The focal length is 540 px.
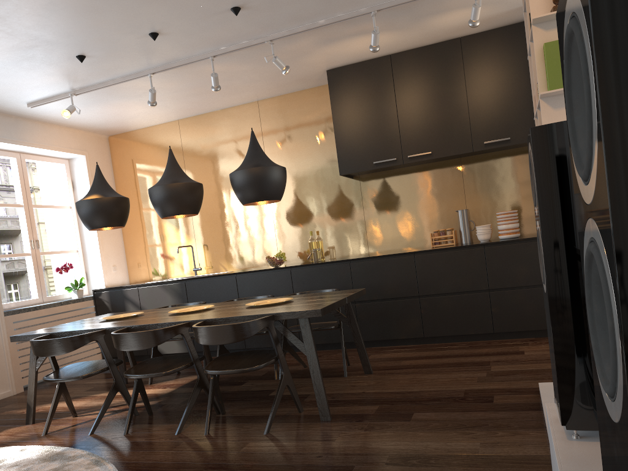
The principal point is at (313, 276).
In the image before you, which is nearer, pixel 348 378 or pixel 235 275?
pixel 348 378

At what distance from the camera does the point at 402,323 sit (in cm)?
517

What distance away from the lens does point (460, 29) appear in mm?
4788

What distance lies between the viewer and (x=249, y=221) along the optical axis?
6.38 meters

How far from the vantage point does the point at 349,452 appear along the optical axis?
2735 millimetres

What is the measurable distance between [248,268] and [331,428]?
141 inches

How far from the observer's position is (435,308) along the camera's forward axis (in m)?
5.05

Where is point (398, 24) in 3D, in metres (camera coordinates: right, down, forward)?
(0.70, -2.09, 4.50)

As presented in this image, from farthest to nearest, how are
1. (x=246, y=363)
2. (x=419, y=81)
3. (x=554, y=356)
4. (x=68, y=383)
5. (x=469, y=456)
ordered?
(x=68, y=383) > (x=419, y=81) > (x=246, y=363) > (x=469, y=456) > (x=554, y=356)

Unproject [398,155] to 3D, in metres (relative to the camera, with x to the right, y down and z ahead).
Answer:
(0.82, -1.17, 5.25)

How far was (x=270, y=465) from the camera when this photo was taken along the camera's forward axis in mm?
2700

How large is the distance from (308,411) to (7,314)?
3494mm

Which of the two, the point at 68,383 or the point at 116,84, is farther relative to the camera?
the point at 68,383

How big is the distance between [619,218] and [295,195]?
572cm

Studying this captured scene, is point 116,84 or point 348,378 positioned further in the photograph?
point 116,84

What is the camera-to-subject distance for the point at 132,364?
146 inches

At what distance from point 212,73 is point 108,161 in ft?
9.31

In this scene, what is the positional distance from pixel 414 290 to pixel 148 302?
300 centimetres

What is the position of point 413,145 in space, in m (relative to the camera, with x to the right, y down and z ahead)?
(0.95, -1.25, 5.20)

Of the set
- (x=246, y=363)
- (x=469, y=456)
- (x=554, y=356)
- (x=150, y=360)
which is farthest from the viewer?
(x=150, y=360)

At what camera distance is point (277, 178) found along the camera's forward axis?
3767 mm

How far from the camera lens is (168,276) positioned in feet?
22.4

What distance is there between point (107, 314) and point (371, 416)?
2855 millimetres
